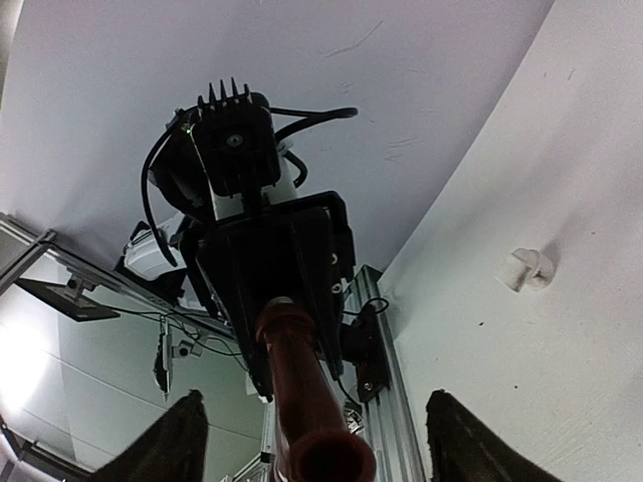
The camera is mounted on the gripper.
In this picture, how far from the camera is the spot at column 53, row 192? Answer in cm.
The camera is 65.0 cm from the spot at column 53, row 192.
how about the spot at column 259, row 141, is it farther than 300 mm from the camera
no
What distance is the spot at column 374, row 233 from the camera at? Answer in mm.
Approximately 688 mm.
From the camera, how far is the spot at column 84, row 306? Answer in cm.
72.2 cm from the camera.
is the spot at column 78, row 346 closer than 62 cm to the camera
no
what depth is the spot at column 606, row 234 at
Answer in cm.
Maybe 26.1 cm.
